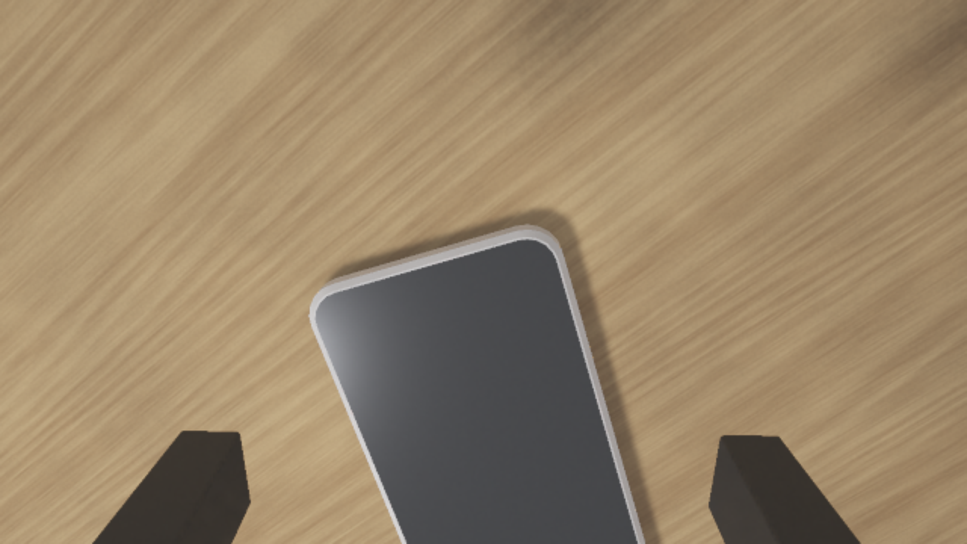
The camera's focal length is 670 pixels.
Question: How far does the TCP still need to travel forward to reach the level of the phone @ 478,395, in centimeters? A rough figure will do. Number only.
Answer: 7

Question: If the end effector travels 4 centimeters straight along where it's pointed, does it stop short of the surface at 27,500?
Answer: yes

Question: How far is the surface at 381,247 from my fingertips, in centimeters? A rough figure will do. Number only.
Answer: 9

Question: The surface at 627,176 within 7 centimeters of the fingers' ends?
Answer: no

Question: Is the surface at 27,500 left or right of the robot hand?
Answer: left

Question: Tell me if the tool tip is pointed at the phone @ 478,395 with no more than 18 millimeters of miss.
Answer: no

